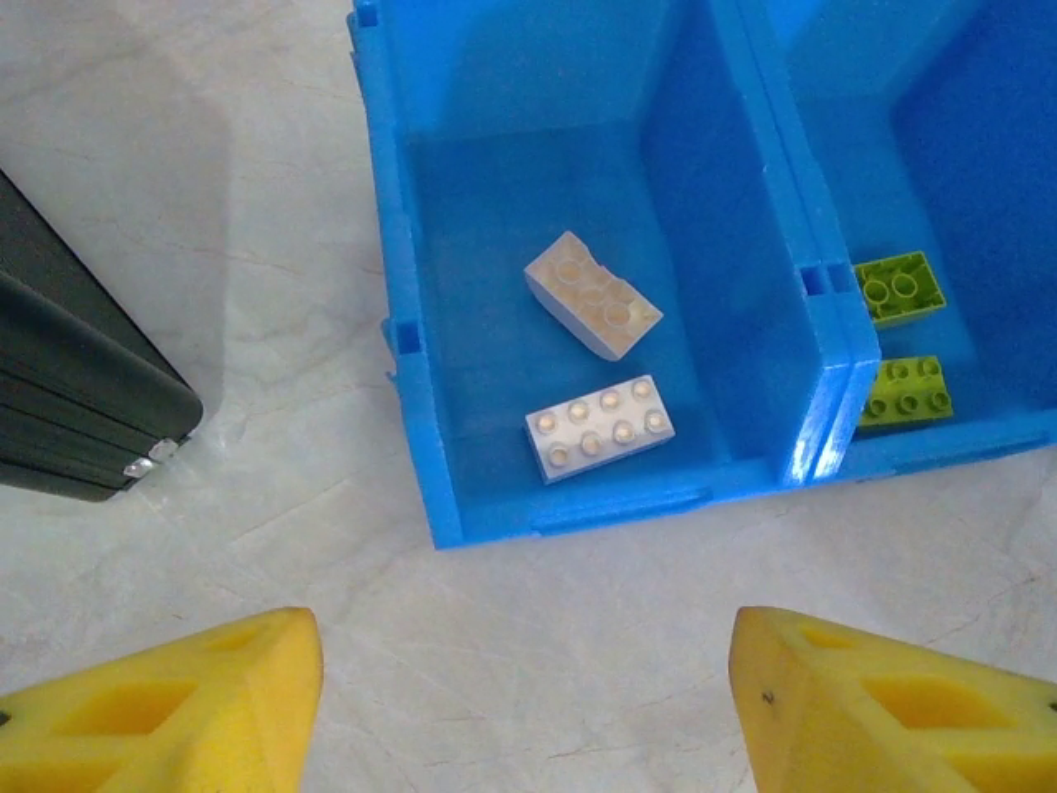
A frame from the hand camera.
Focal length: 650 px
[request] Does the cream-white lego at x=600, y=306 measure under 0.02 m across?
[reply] No
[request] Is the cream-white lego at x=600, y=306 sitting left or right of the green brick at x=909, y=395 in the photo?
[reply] Left
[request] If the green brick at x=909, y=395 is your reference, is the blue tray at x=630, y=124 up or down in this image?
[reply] Up
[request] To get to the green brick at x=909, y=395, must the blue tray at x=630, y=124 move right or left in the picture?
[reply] Right
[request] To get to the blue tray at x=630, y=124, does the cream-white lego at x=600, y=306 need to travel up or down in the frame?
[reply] Up
